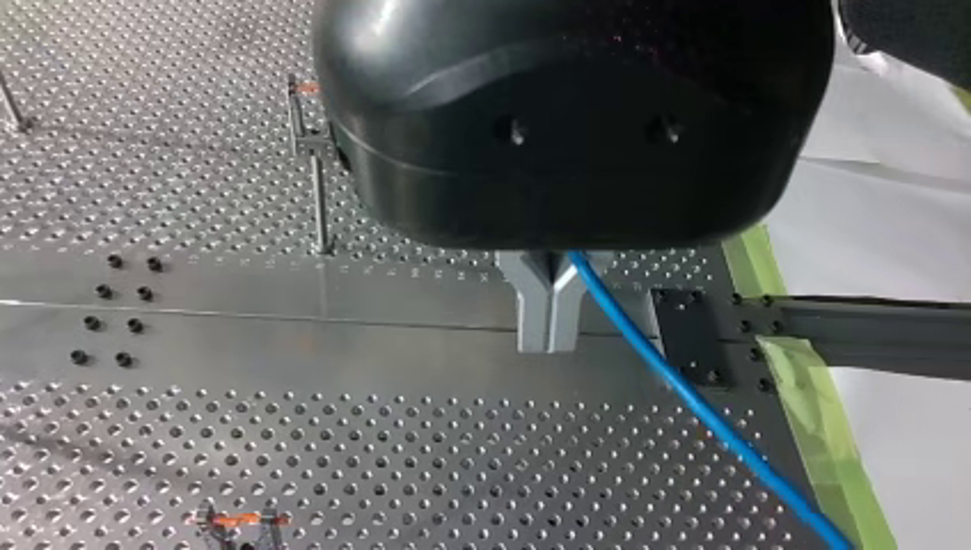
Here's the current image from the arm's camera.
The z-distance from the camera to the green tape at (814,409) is 0.583 metres.
